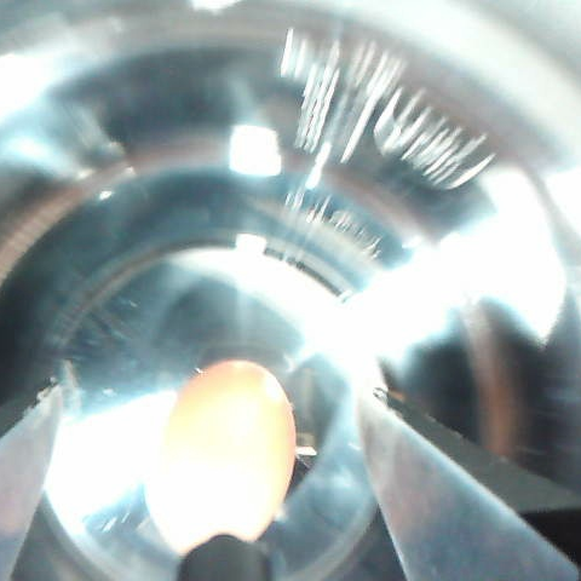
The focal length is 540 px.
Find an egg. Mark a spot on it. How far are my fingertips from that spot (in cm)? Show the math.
Where the fingertips would meet: pixel (217, 394), depth ≈ 13.4 cm
Egg: pixel (220, 475), depth ≈ 19.3 cm
Ahead = object depth − fingertip depth = 19.3 − 13.4 = 5.9 cm
Right of the fingertips ≈ 0.1 cm
Down from the fingertips ≈ 4.0 cm
Straight-line distance = √(ahead² + right² + down²) = √(5.9² + 0.1² + 4.0²) = 7.1 cm
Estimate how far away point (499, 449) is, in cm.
17.0
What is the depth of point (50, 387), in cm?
12.0
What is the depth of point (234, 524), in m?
0.190
